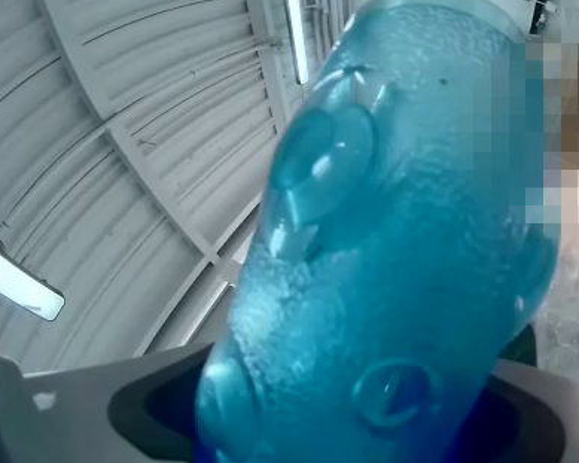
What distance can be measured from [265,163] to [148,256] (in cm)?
174.6

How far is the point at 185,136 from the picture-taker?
1.897 meters

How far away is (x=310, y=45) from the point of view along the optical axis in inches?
105.42

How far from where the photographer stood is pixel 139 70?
136.5 centimetres

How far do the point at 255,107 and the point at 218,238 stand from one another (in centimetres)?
151.9

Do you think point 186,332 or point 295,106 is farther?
point 295,106

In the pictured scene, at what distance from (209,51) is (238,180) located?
1357 millimetres

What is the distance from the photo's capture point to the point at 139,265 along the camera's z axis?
185.1cm

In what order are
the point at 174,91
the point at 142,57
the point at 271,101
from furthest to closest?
the point at 271,101
the point at 174,91
the point at 142,57

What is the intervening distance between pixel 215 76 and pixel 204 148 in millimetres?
689

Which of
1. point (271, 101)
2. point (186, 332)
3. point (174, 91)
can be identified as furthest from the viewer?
point (271, 101)

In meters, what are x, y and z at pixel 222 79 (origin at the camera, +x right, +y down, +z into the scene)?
(-0.681, -1.463, 1.969)

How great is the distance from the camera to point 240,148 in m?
2.461

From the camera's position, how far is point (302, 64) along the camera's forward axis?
2277 millimetres

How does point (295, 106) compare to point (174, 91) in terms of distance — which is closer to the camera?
point (174, 91)

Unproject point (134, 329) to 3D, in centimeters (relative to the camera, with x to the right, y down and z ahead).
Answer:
(-149.5, 90.9, 188.3)

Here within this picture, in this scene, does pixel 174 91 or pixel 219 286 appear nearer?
pixel 174 91

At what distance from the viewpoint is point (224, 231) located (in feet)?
7.931

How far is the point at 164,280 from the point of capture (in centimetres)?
209.4

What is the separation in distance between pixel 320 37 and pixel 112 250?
349.3cm

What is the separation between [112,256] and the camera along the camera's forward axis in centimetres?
165.4

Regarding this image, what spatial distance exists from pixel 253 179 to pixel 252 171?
0.319ft

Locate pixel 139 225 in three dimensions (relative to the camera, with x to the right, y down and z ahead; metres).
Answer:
(-1.290, -0.056, 1.804)
